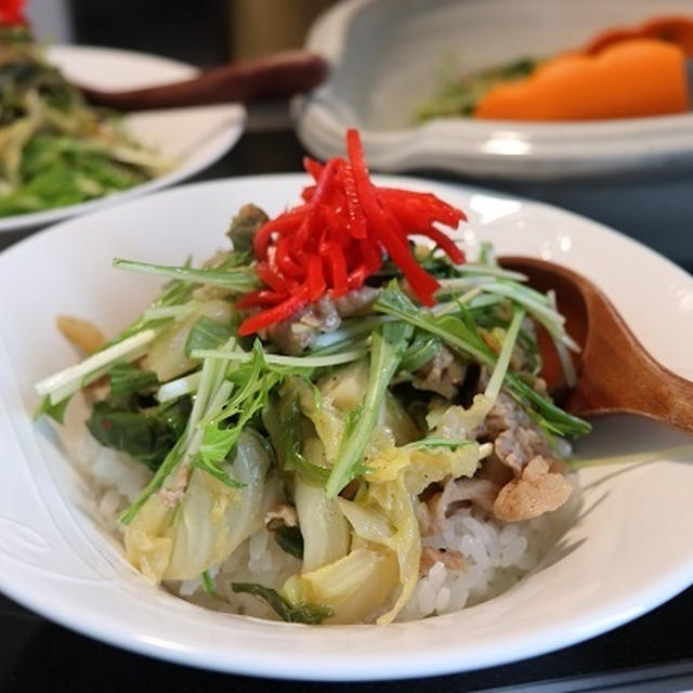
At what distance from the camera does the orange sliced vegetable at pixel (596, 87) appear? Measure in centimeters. 62.3 cm
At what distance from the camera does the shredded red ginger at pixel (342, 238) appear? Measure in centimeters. 35.4 cm
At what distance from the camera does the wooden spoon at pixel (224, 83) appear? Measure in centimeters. 59.4 cm
